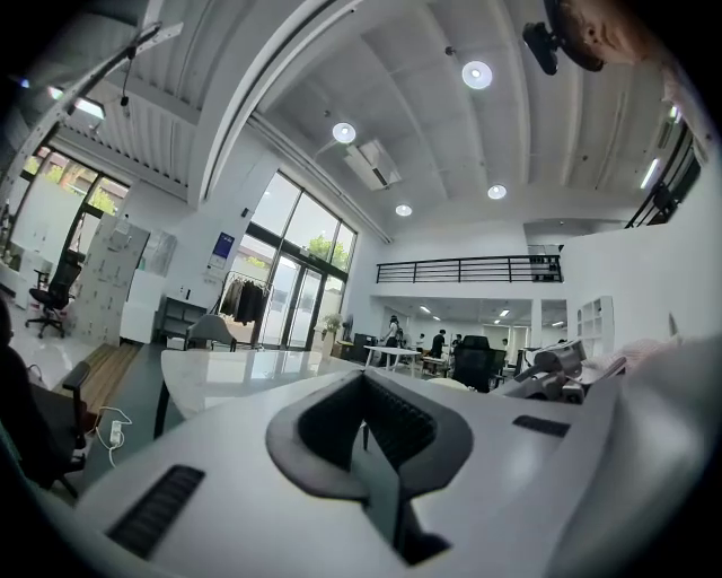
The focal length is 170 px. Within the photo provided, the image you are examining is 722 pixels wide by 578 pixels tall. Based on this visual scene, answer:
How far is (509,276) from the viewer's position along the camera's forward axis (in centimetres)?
392.3

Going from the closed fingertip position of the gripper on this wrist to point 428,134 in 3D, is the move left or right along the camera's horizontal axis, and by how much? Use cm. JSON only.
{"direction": "right", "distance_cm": 179.3}

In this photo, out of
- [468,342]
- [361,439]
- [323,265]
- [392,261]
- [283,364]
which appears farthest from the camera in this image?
[392,261]

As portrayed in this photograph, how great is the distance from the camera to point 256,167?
3033mm

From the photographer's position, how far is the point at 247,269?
3.325 meters

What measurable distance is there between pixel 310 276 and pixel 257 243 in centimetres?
166.1

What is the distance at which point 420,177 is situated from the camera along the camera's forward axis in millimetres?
4772

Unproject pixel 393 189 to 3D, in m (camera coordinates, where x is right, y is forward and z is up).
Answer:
(1.141, 5.401, 3.454)

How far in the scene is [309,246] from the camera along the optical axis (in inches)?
181.45

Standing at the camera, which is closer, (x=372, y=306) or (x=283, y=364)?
(x=283, y=364)

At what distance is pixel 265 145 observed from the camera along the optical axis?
3.092 metres

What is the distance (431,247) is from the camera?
5.562 metres

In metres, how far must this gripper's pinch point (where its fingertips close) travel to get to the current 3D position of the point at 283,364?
0.990

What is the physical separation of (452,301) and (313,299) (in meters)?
4.258

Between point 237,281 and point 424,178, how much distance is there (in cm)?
590.2

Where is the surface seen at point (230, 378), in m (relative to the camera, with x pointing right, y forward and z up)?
(-0.484, 0.506, -0.338)

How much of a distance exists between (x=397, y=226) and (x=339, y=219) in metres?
2.511

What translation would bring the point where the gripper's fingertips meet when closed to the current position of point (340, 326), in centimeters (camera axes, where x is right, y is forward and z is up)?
(-16.3, 118.7, -24.3)

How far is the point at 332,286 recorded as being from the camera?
17.397 ft

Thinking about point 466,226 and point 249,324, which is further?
point 466,226

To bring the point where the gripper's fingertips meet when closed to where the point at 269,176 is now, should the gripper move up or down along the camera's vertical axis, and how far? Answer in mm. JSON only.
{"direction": "up", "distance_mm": 2667}

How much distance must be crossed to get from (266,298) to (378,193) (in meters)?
5.045

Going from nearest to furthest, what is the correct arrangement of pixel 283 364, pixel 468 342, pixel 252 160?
pixel 283 364
pixel 468 342
pixel 252 160

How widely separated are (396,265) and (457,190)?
341.6 cm

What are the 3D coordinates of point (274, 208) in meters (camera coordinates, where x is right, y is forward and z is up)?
(-2.117, 3.759, 1.989)

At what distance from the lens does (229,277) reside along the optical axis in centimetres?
293.0

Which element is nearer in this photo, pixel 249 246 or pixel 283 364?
pixel 283 364
